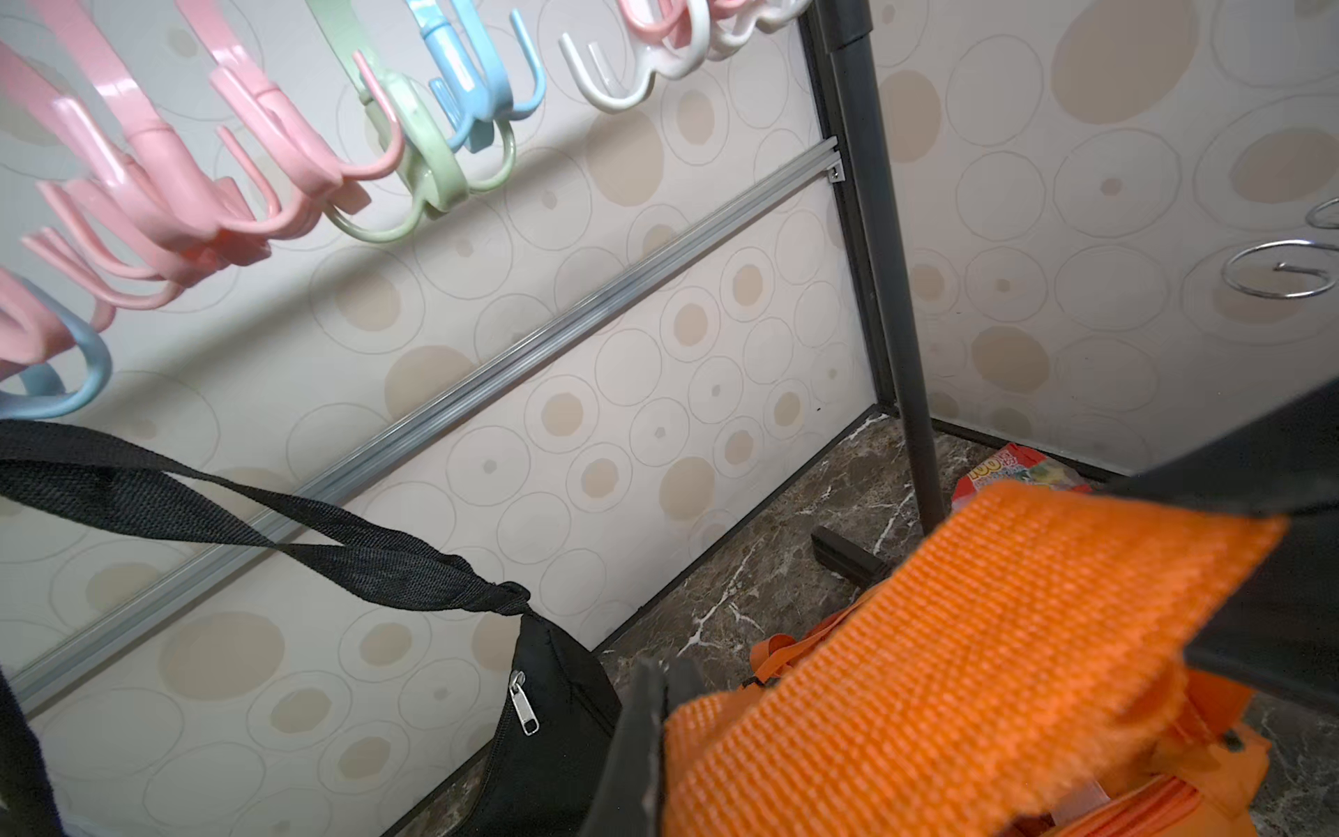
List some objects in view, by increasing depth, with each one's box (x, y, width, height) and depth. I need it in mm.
1. pink plastic hook: [176, 0, 226, 212], 146 mm
2. pink plastic hook: [215, 52, 191, 186], 154 mm
3. green plastic hook: [307, 0, 209, 243], 163 mm
4. blue plastic hook: [406, 0, 141, 153], 170 mm
5. white plastic hook: [560, 0, 153, 114], 220 mm
6. black metal stand: [805, 0, 141, 534], 262 mm
7. red plastic package: [952, 443, 141, 68], 607 mm
8. black metal stand: [811, 526, 77, 63], 634 mm

